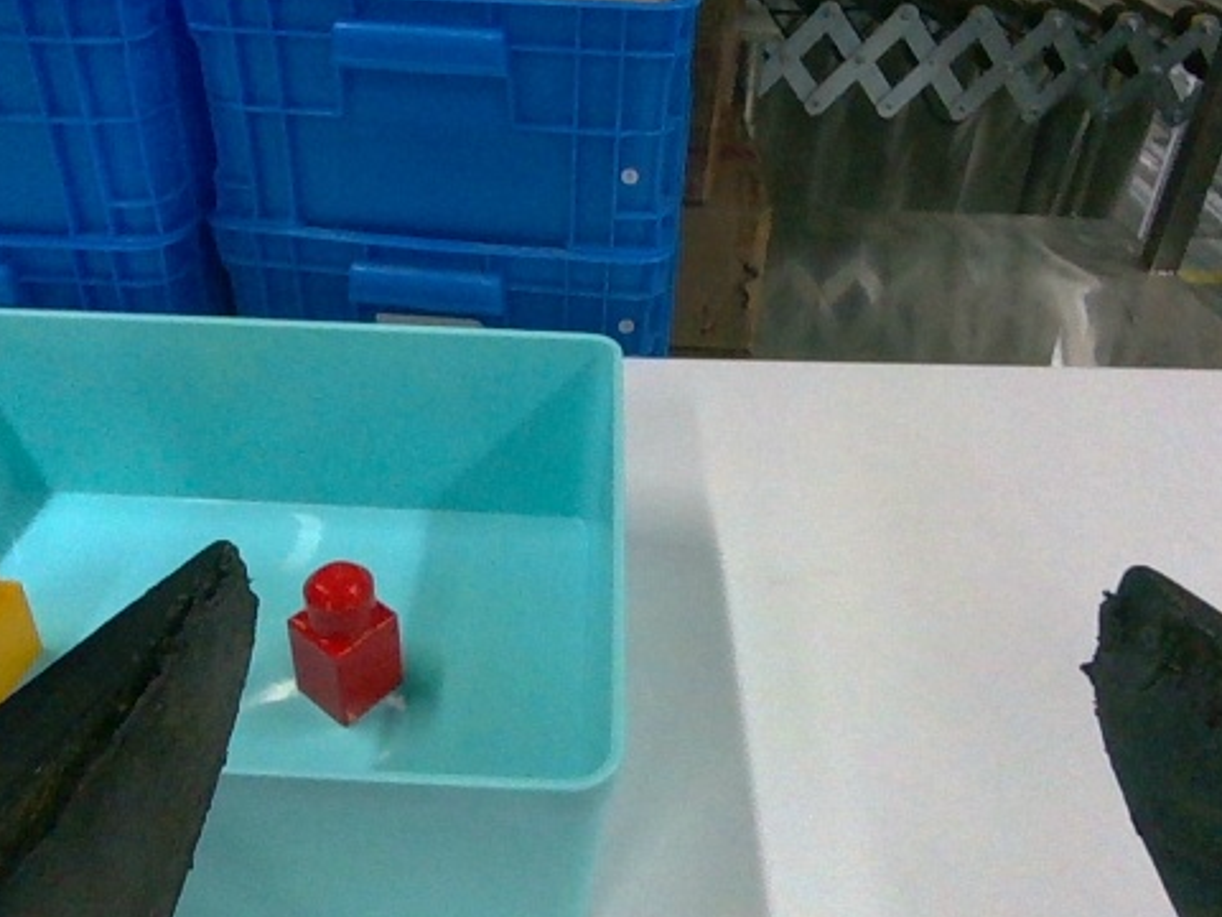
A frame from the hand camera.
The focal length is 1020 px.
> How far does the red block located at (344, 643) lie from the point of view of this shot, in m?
Estimated at 0.376 metres.
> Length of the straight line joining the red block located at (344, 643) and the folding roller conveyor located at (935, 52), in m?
Roughly 1.383 metres.
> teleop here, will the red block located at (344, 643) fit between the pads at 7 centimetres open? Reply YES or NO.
YES
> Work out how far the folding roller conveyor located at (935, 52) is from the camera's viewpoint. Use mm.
About 1477 millimetres.
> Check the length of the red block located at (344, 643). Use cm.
Probably 6.0 centimetres.
